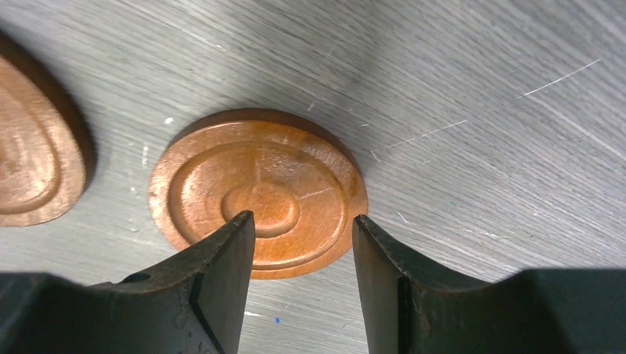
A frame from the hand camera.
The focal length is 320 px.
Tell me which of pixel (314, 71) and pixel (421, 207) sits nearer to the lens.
pixel (314, 71)
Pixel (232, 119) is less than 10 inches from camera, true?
yes
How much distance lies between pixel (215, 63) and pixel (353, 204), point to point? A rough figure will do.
~4 inches
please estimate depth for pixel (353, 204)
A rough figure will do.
~6 inches
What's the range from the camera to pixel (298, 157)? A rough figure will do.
~6 inches
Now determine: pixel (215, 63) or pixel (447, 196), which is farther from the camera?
pixel (447, 196)
